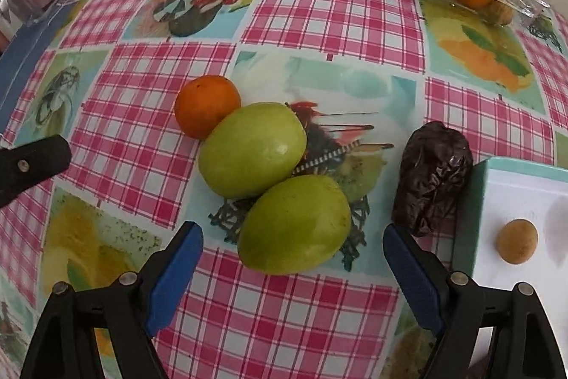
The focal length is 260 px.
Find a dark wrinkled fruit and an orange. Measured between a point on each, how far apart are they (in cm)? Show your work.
Dark wrinkled fruit: at (437, 163), depth ~ 10.2 cm
Orange: at (205, 99), depth ~ 12.1 cm
Difference across the image ~ 11.0 cm
Depth difference = 12.1 - 10.2 = 1.9 cm
Distance = sqrt(difference across the image**2 + depth difference**2) = sqrt(11.0**2 + 1.9**2) = 11.2 cm
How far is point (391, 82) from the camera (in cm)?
14.5
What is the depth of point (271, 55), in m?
0.156
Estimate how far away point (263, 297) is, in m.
0.115
